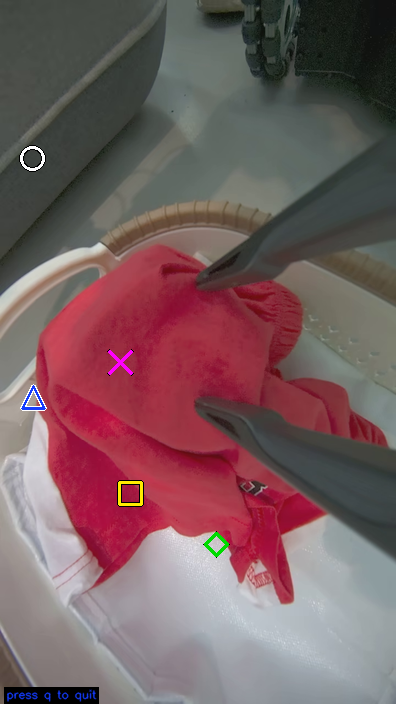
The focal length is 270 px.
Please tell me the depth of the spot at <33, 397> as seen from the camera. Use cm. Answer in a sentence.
The spot at <33, 397> lies at roughly 16.7 cm from the camera.
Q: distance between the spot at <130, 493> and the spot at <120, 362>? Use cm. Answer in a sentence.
From the spot at <130, 493> to the spot at <120, 362> it is 9.3 cm.
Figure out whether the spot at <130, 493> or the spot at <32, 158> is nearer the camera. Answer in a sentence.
The spot at <32, 158> and the spot at <130, 493> differ in depth, and the closer of them is the spot at <130, 493>.
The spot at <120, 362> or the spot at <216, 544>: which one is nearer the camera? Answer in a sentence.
From the camera's viewpoint, the closer of the spot at <120, 362> and the spot at <216, 544> is the spot at <120, 362>.
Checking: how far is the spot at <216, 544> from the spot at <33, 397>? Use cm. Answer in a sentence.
From the spot at <216, 544> to the spot at <33, 397> it is 15.4 cm.
